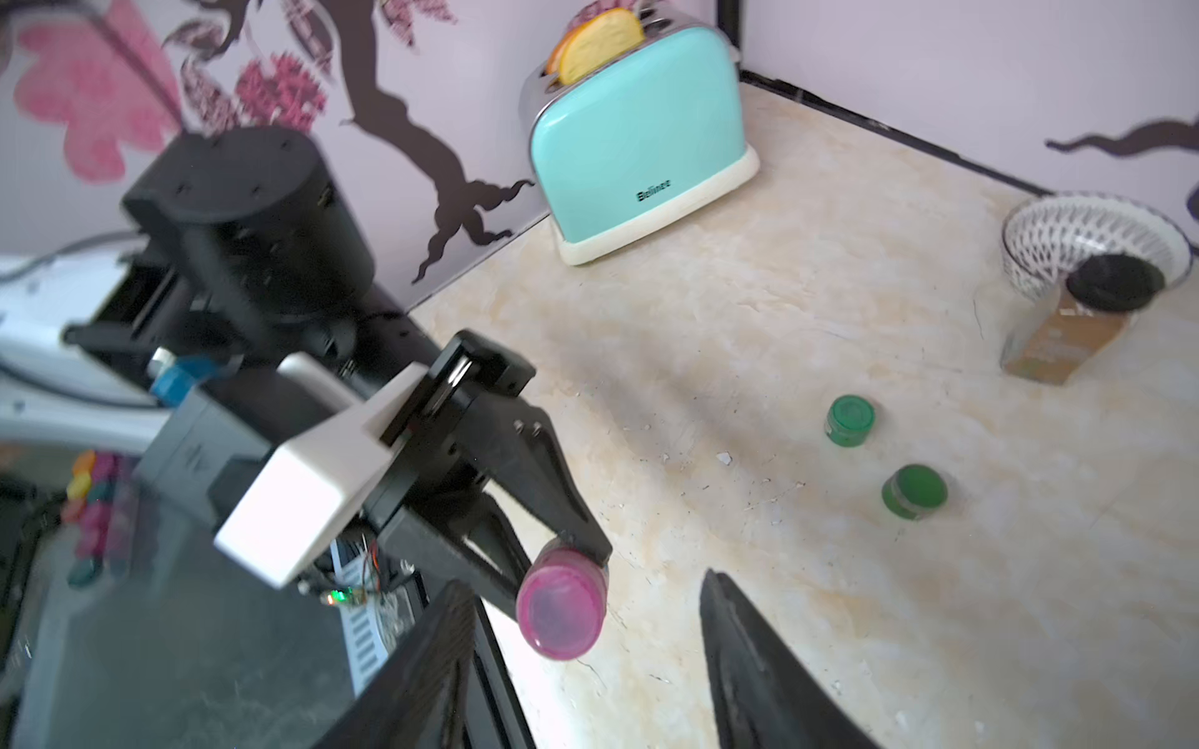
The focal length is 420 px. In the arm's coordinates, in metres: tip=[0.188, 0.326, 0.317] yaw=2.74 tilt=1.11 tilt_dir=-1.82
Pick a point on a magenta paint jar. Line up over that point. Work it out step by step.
Magenta paint jar: at (564, 588)
Where the gripper would land: (699, 663)
Offset right in the image ≈ -0.026 m
Offset up in the image ≈ 0.013 m
Image right, in the arm's axes = (cos(yaw), sin(yaw)) = (cos(2.74), sin(2.74)) = (-0.920, 0.391)
Image up, in the arm's axes = (-sin(yaw), cos(yaw)) = (-0.391, -0.920)
Move = offset right × image right + offset up × image up = -0.026 × (-0.920, 0.391) + 0.013 × (-0.391, -0.920) = (0.019, -0.022) m
New position = tip + move = (0.188, 0.326) + (0.019, -0.022) = (0.207, 0.304) m
Distance to move = √(0.019² + (-0.022)²) = 0.029 m
Lined up already (within 0.02 m)? 0.029 ≥ 0.02, so no
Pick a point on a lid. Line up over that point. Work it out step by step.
Lid: at (851, 412)
Where the gripper would land: (699, 663)
Offset right in the image ≈ 0.155 m
Offset up in the image ≈ 0.165 m
Image right, in the arm's axes = (cos(yaw), sin(yaw)) = (cos(2.74), sin(2.74)) = (-0.920, 0.391)
Image up, in the arm's axes = (-sin(yaw), cos(yaw)) = (-0.391, -0.920)
Move = offset right × image right + offset up × image up = 0.155 × (-0.920, 0.391) + 0.165 × (-0.391, -0.920) = (-0.207, -0.091) m
New position = tip + move = (0.188, 0.326) + (-0.207, -0.091) = (-0.019, 0.235) m
Distance to move = √((-0.207)² + (-0.091)²) = 0.226 m
Lined up already (within 0.02 m)? 0.226 ≥ 0.02, so no
